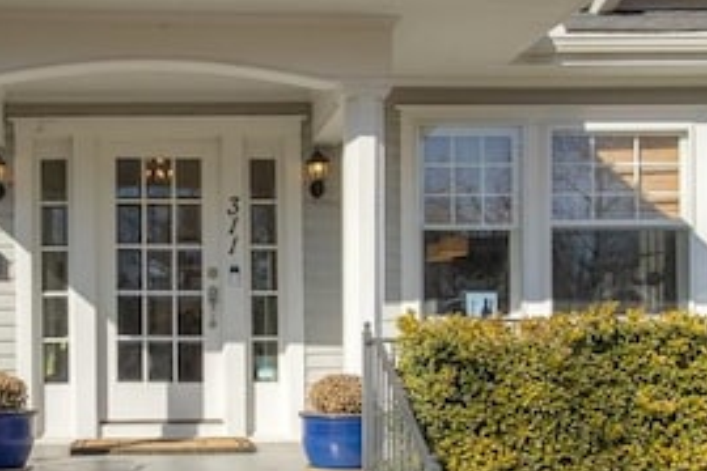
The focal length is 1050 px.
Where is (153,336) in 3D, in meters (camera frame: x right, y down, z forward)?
(-1.39, 0.70, 7.11)

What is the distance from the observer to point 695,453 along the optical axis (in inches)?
174

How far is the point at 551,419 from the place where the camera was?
14.4ft

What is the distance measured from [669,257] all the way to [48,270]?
13.9 ft

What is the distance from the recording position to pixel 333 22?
5.53 metres

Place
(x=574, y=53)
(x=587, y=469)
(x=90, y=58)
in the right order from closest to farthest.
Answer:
(x=587, y=469) < (x=90, y=58) < (x=574, y=53)

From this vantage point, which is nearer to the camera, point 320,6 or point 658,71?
point 320,6

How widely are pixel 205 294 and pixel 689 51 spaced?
345cm

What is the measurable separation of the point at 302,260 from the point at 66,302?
165 cm

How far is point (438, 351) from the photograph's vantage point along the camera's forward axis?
14.5 ft

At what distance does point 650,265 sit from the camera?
736 centimetres

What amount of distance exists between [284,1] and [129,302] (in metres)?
2.73

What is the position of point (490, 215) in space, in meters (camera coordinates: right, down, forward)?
(0.91, -0.12, 7.26)

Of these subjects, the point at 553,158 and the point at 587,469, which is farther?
the point at 553,158

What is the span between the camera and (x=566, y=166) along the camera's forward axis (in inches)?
288

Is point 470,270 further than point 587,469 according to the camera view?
Yes

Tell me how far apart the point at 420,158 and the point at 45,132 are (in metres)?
2.54

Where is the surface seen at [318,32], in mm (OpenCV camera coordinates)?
(-195, -1041, 5534)

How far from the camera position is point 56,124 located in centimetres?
698

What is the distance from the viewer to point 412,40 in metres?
6.13

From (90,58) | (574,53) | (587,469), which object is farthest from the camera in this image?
(574,53)

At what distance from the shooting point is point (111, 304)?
7.08m

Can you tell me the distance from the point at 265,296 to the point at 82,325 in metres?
1.28
